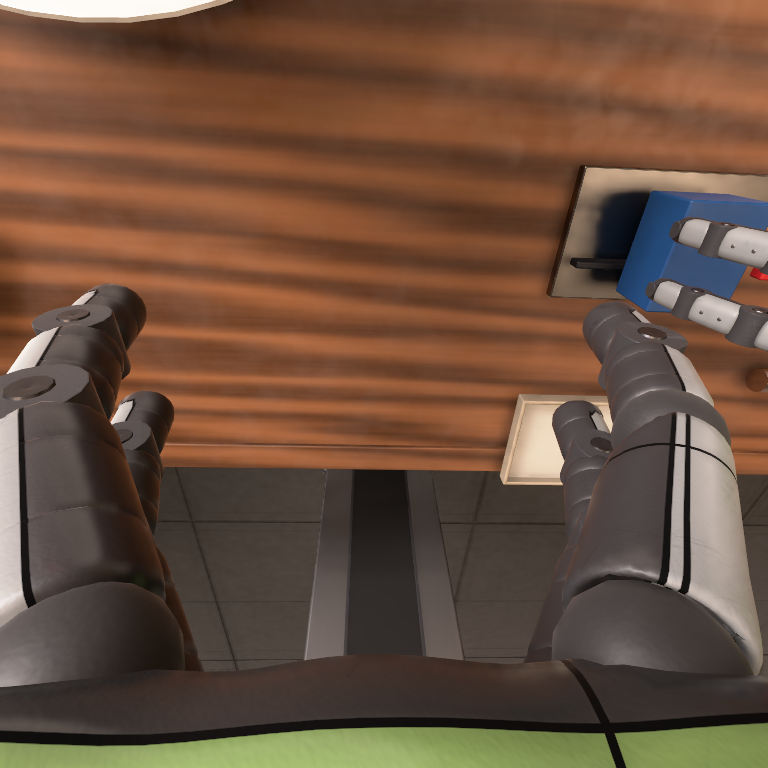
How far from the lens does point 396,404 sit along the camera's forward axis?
50.2cm

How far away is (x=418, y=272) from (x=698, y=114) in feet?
0.877

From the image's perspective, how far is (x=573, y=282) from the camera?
41.3 cm

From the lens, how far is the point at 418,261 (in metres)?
0.409

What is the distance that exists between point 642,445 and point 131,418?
0.132 meters

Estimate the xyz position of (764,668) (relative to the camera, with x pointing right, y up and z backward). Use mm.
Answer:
(2432, -1819, -2638)

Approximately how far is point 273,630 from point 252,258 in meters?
2.366

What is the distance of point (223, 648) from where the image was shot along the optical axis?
2302 millimetres

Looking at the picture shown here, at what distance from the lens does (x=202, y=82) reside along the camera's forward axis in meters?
0.328

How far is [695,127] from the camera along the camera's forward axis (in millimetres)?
355

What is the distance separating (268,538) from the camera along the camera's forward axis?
5.936ft

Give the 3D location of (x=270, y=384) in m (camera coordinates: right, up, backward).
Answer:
(-0.132, -0.001, -0.481)

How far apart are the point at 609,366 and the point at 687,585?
6.8 centimetres

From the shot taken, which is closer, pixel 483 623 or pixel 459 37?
pixel 459 37

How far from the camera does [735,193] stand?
373mm

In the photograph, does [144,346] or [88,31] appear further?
[144,346]

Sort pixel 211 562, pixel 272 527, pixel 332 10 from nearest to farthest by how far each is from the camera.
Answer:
pixel 332 10 → pixel 272 527 → pixel 211 562

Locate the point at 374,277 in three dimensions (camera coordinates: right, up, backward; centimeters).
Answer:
(-1.0, 10.8, -41.7)

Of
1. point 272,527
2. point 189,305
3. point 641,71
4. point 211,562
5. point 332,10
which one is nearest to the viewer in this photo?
point 332,10

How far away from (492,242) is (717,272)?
0.186 m

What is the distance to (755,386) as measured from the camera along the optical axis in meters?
0.482

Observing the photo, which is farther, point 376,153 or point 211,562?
point 211,562

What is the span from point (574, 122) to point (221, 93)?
29.3cm
